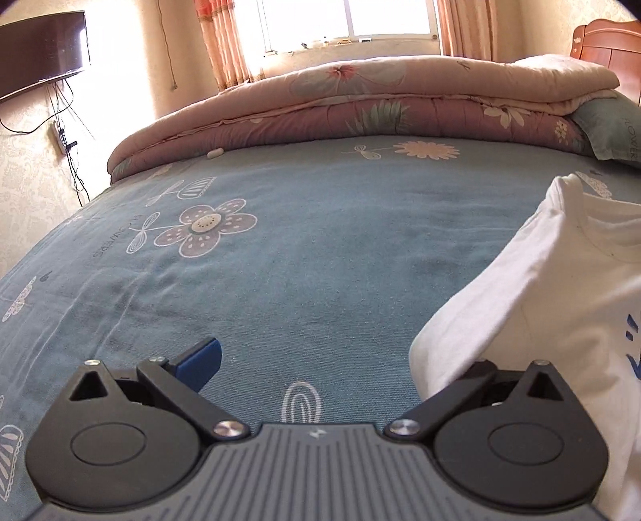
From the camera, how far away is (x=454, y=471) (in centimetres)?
4.3

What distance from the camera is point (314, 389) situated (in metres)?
0.204

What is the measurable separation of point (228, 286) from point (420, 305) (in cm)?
19.7

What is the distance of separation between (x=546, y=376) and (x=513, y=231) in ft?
1.043

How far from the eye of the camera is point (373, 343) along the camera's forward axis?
230 millimetres

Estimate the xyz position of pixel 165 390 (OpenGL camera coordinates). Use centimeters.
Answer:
(-4.3, -3.4, -7.2)

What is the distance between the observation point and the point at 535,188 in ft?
1.324

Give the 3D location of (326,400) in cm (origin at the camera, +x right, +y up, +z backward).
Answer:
(0.7, -9.1, -19.5)

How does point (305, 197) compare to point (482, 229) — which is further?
point (305, 197)

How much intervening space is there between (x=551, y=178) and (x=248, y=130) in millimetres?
784

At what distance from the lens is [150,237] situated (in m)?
0.448

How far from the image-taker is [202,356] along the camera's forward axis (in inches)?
4.73

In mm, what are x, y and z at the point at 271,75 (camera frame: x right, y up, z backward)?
(-370, 1566, -2017)

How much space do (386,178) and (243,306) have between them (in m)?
0.333

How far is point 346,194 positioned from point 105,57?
1979 mm

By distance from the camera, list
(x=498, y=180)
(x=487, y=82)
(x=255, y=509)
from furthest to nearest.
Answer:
(x=487, y=82), (x=498, y=180), (x=255, y=509)

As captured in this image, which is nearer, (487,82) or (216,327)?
(216,327)

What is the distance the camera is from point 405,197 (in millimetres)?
416

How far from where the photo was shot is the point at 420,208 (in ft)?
1.266

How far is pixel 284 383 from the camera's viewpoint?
210 mm

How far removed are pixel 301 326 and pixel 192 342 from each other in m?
0.104

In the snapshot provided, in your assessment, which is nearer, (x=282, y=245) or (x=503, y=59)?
(x=282, y=245)

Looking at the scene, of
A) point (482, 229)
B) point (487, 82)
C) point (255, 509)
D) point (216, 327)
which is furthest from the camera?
point (487, 82)
